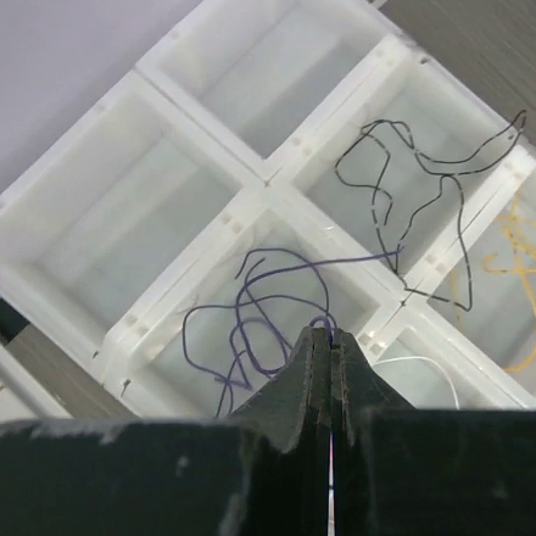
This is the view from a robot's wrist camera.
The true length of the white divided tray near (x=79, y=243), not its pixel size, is 18 centimeters.
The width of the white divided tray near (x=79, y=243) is 12 centimeters.
